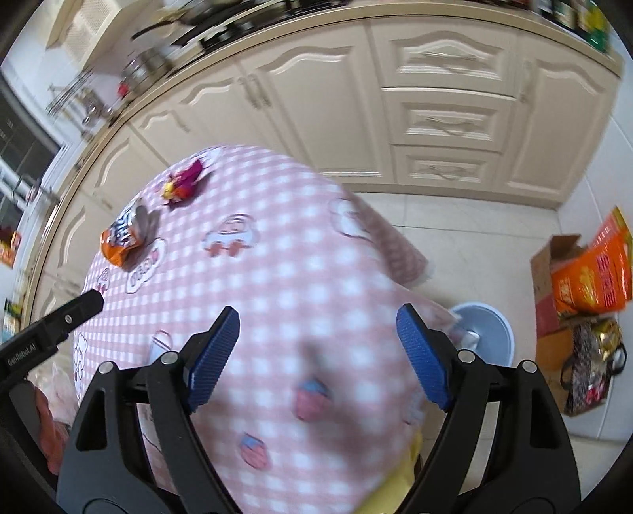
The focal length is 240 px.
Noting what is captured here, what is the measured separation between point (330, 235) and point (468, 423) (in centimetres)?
15.9

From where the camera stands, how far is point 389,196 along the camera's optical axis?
3.380ft

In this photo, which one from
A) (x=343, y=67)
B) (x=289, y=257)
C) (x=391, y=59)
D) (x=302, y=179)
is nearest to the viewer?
(x=289, y=257)

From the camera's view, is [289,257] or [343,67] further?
[343,67]

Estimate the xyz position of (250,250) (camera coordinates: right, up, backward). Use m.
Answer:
(-0.059, -0.006, -0.209)

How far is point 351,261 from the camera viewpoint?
0.568 feet

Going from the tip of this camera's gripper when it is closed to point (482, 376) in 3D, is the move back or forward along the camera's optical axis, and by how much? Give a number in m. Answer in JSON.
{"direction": "back", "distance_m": 0.071}

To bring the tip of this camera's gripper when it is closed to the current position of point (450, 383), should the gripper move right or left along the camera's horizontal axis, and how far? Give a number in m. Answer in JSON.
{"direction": "right", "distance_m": 0.042}

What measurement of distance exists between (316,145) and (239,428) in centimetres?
89.1

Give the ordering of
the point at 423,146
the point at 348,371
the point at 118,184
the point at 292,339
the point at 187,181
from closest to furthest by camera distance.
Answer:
1. the point at 348,371
2. the point at 292,339
3. the point at 187,181
4. the point at 423,146
5. the point at 118,184

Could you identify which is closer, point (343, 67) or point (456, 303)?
point (343, 67)

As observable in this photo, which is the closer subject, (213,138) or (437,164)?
(437,164)

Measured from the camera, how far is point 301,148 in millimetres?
901

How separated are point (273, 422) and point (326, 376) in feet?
0.18

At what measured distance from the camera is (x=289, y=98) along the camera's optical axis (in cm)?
68.6

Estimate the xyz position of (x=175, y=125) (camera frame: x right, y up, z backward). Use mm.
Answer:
(-644, 535, -871)

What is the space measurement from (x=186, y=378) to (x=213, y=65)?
0.87 metres

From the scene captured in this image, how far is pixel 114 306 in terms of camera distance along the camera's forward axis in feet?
0.82

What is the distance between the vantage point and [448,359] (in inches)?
2.75

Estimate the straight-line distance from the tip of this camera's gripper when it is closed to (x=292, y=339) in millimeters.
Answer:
47

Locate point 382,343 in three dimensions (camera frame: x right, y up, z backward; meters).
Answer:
(0.041, -0.063, -0.142)

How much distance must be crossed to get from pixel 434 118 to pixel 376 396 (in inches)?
29.40

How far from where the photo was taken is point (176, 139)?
3.160 ft

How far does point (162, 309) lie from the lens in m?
0.21

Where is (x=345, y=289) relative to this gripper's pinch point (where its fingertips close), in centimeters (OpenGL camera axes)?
(1.8, 0.5, -3.6)

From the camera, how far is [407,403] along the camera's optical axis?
0.14 meters

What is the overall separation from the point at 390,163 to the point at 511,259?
2.016 feet
